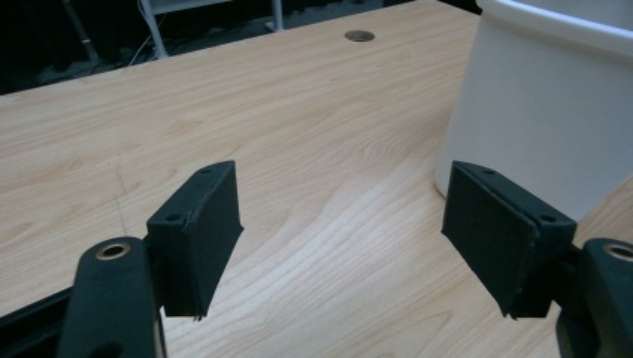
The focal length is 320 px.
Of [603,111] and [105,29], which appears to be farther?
[105,29]

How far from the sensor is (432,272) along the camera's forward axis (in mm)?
230

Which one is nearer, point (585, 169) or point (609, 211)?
point (585, 169)

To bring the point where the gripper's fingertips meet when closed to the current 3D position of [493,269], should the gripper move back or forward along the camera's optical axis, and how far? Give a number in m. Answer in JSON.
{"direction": "back", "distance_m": 0.030}

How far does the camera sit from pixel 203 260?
0.08 metres

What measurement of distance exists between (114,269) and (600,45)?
0.21 m

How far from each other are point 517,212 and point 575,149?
0.15 meters

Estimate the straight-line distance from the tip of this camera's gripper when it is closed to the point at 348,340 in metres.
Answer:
0.13

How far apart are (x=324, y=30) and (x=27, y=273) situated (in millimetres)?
498

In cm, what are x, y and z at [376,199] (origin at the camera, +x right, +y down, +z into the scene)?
(5.3, 1.8, 27.8)

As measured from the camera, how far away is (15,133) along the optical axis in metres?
0.34

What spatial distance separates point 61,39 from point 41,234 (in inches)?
80.99

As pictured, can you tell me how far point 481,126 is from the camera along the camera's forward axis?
8.55 inches

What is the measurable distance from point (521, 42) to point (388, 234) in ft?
0.50

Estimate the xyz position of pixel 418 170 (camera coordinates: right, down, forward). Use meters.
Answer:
(0.097, -0.007, 0.303)

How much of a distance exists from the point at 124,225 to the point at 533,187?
301 millimetres

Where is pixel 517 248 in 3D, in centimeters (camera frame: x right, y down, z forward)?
(4.7, 1.6, 7.4)

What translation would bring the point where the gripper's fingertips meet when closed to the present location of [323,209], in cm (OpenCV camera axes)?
(-0.4, 1.9, 15.7)

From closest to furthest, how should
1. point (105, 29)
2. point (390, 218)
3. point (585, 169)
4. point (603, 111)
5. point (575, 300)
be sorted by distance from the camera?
point (575, 300)
point (603, 111)
point (585, 169)
point (390, 218)
point (105, 29)

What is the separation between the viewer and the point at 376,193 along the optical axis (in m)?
0.28

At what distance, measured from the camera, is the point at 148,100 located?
38.4 cm

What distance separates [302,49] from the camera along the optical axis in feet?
1.59

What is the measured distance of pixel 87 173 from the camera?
0.974 ft

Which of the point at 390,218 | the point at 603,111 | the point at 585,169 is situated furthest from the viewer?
the point at 390,218

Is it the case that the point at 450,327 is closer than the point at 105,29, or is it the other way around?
the point at 450,327

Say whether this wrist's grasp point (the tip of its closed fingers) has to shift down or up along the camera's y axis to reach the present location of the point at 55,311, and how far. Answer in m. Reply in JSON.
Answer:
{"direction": "down", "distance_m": 0.019}

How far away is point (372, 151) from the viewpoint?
323mm
